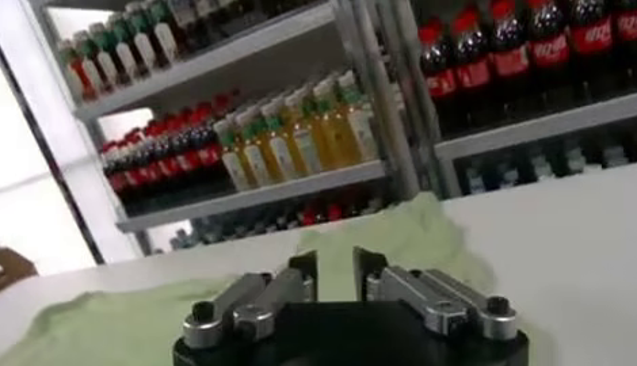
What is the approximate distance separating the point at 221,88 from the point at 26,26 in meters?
1.331

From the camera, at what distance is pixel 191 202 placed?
1.248 m

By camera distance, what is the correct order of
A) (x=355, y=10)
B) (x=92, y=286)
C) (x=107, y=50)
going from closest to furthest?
(x=92, y=286) < (x=355, y=10) < (x=107, y=50)

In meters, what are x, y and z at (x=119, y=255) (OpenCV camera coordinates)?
(-1.079, 0.392, 2.466)

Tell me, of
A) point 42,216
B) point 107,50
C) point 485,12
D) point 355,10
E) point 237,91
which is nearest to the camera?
point 355,10

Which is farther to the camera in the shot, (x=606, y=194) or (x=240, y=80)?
(x=240, y=80)

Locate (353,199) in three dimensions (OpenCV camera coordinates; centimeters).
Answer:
(9.1, 4.4, 119.1)

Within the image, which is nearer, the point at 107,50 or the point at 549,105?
the point at 549,105

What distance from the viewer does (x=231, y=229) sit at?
1407 millimetres

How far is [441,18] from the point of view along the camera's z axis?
3.699 feet

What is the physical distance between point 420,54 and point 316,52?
1.505 feet

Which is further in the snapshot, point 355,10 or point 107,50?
point 107,50

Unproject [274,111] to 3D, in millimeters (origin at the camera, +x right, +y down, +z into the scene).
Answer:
(-107, -173, 1087)

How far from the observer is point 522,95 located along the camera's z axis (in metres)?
0.876

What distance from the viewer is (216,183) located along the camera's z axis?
1224mm

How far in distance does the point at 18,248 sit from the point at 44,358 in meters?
2.800

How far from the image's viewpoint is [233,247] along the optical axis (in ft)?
1.982

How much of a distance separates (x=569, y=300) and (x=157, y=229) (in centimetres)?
218.1

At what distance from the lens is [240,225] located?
4.593ft

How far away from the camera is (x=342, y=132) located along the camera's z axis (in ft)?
3.391

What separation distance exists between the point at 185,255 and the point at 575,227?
49.3 cm

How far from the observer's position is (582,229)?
14.20 inches

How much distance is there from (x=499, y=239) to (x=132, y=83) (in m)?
1.121
